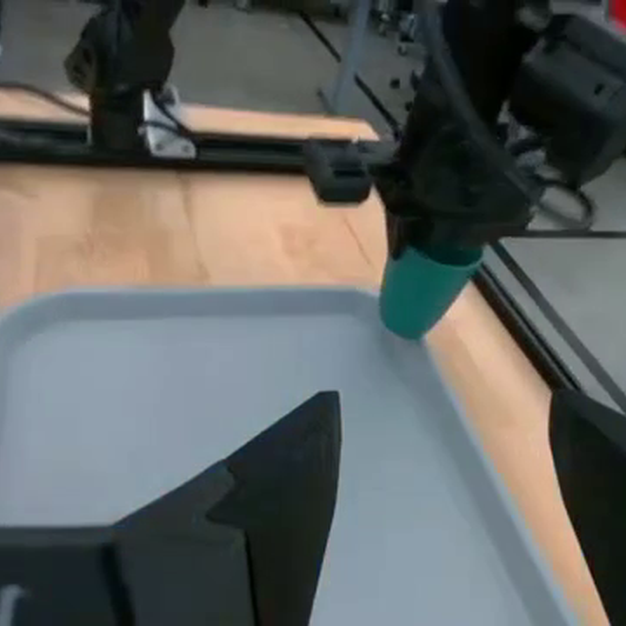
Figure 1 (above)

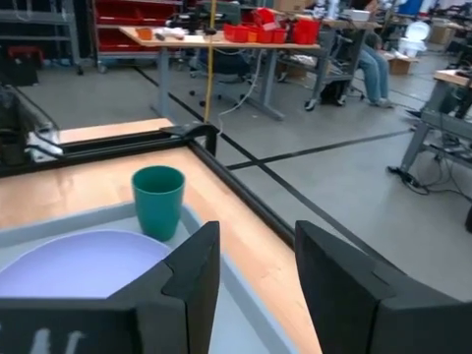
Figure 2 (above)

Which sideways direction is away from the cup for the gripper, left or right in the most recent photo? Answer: right
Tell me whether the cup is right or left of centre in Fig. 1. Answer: right
